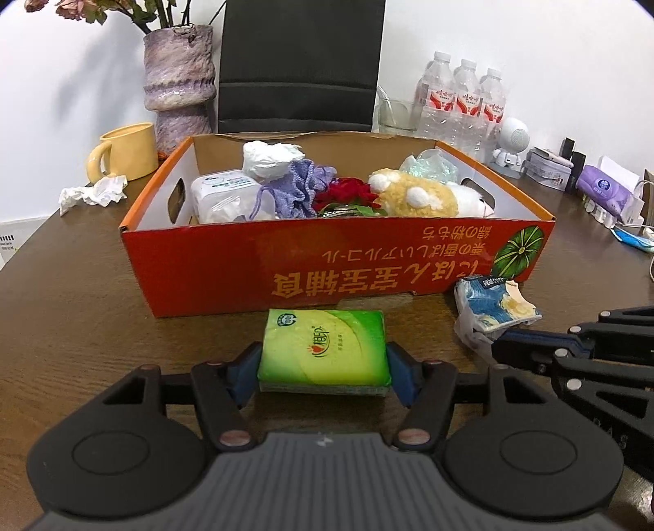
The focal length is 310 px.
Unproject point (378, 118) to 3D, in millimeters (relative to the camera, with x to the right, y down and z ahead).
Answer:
(103, -305, 541)

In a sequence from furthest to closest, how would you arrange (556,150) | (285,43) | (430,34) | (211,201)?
(556,150) > (430,34) > (285,43) > (211,201)

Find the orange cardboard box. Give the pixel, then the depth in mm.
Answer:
(327, 266), 188 mm

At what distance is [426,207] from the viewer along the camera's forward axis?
251 millimetres

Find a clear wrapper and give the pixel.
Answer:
(470, 335)

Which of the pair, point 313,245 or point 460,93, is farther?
point 460,93

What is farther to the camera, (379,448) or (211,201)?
(211,201)

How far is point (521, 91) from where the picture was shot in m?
0.510

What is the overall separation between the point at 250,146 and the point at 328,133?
13.2cm

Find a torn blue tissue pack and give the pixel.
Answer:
(491, 304)

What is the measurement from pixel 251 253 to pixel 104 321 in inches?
5.16

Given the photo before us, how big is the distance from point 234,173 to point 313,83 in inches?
9.91

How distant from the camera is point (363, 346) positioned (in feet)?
0.483

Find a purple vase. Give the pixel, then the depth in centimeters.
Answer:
[180, 82], 38.3 centimeters

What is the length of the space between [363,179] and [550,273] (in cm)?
26.6

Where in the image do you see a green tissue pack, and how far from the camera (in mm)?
[325,347], 147 mm

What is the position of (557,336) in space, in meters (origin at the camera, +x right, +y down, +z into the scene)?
(0.126, 0.034, 0.129)

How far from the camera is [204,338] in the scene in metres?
0.183

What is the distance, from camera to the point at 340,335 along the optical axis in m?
0.152

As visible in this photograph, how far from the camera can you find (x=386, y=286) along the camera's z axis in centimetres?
21.2

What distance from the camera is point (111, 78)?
1.437 feet

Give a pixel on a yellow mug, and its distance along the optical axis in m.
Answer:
[127,151], 0.362 m

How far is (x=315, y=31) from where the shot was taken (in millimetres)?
365
